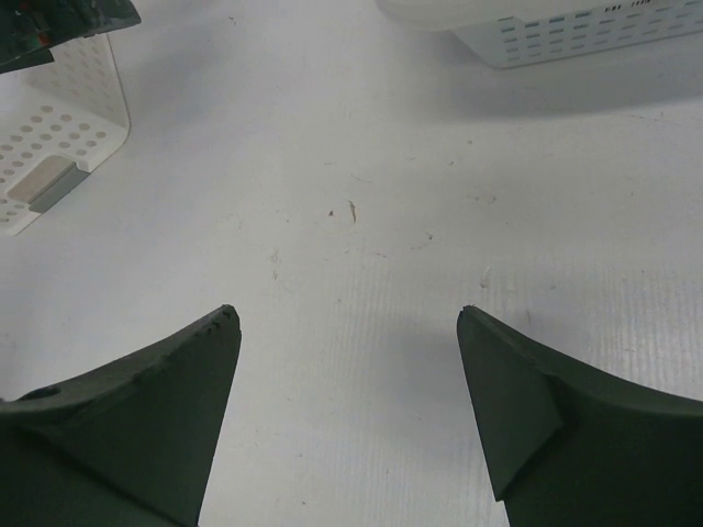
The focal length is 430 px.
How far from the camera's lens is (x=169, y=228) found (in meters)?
0.358

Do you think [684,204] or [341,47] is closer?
[684,204]

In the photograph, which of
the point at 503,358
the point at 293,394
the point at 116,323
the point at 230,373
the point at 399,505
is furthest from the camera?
the point at 116,323

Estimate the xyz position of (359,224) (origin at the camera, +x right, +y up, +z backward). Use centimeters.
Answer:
(0.4, 2.8, -28.3)

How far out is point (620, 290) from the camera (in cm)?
21.5

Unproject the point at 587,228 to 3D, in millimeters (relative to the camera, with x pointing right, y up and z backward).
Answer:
(124, 20, -226)

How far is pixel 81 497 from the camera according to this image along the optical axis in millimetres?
67

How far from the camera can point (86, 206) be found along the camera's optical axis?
41.2cm

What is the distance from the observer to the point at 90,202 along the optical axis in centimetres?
41.0

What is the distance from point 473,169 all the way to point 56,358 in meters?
0.407

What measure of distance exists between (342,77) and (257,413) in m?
0.245

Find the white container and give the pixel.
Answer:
(55, 136)

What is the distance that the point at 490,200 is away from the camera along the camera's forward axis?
0.818 ft

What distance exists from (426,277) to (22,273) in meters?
0.432

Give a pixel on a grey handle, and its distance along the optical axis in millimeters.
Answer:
(44, 187), 411 millimeters

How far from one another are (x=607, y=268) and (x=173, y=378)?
8.39 inches

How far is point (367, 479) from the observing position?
25.6cm

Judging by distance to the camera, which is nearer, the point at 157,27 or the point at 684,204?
the point at 684,204

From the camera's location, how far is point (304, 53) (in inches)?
12.75
